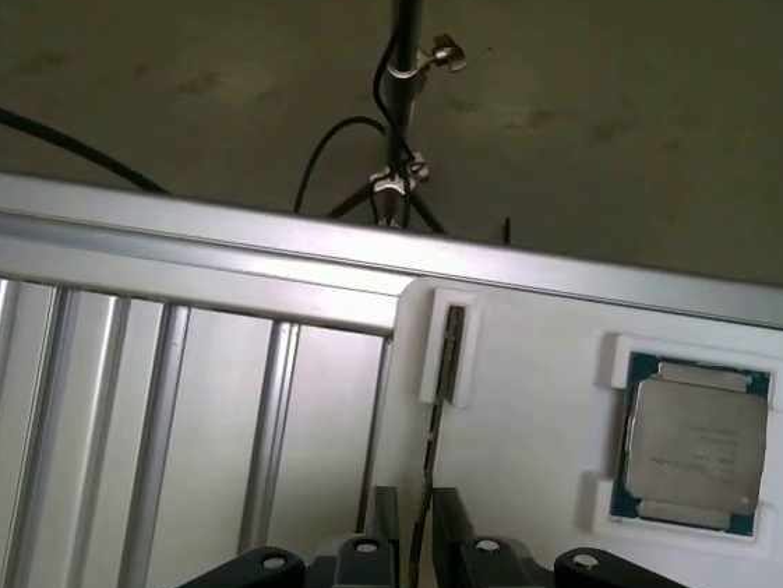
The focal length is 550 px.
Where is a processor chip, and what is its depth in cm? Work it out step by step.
Position in the image: (691, 464)
Opposite edges: (681, 525), (703, 365)
Span in the image = sqrt((703 - 681)^2 + (525 - 365)^2) = 162 px
Real span ≈ 5.1 cm
Depth = focal length * real span / span in the image = 550 * 5.1 / 162 = 17.3 cm
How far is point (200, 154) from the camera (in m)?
1.08
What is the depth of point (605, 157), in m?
1.08
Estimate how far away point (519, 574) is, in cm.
9.3
